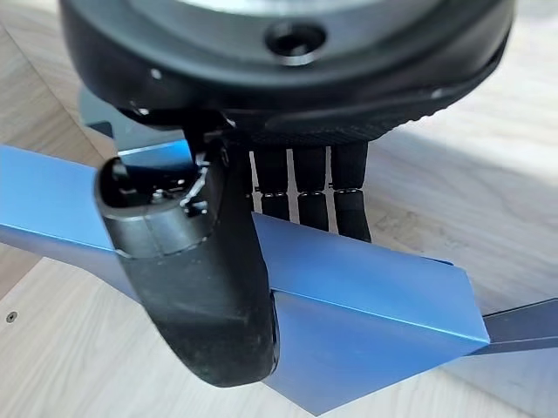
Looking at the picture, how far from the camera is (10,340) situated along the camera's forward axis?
13.54 inches

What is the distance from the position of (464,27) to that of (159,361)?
378 millimetres

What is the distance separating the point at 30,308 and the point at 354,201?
46.9cm

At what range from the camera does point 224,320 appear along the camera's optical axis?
6.9 centimetres

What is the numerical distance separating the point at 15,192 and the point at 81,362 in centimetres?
30.7

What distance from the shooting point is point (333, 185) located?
0.140m

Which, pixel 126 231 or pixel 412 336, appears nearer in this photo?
pixel 126 231

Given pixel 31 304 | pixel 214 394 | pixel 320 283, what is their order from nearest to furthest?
pixel 320 283 → pixel 214 394 → pixel 31 304

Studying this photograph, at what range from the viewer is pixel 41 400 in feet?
0.996

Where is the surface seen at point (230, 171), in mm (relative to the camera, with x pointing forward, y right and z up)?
(68, -12, 12)

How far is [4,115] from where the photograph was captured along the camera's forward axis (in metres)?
0.282

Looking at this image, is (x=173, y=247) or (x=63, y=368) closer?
(x=173, y=247)

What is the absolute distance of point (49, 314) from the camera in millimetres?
355

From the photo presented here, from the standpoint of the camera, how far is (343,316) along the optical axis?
97mm

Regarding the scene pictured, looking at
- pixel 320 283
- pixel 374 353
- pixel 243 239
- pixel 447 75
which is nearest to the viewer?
pixel 447 75

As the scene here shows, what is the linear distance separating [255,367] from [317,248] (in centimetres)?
4.8

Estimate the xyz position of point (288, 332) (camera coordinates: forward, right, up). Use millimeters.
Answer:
(119, 4, -52)

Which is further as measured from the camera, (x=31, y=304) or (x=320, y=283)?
(x=31, y=304)

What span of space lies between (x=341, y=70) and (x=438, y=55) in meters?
0.016

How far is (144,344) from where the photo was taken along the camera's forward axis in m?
0.323

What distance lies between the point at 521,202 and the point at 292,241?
0.105 metres

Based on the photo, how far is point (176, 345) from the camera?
0.073 m

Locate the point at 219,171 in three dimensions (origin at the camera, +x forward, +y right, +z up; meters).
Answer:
(0.060, -0.014, 0.011)
